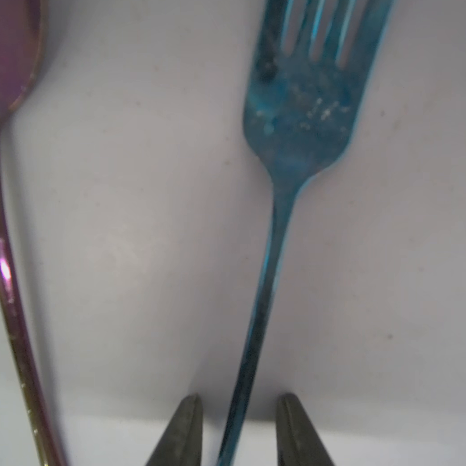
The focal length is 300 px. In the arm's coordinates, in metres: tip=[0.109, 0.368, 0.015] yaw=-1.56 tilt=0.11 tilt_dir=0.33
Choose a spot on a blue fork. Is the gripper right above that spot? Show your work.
Blue fork: at (305, 107)
Where the gripper would land: (245, 411)
Gap right in the picture ≈ 0.012 m
Gap up in the picture ≈ 0.083 m
Picture right, in the arm's axes = (cos(yaw), sin(yaw)) = (cos(-1.56), sin(-1.56)) = (0.011, -1.000)
Picture up, in the arm's axes = (-sin(yaw), cos(yaw)) = (1.000, 0.011)
Move = gap right · picture right + gap up · picture up = 0.012 · (0.011, -1.000) + 0.083 · (1.000, 0.011) = (0.083, -0.011) m
Goal = tip + move = (0.109, 0.368) + (0.083, -0.011) = (0.192, 0.357) m
Distance to move = √(0.083² + (-0.011)²) = 0.084 m
Lined up (within 0.02 m)? 0.084 ≥ 0.02, so no
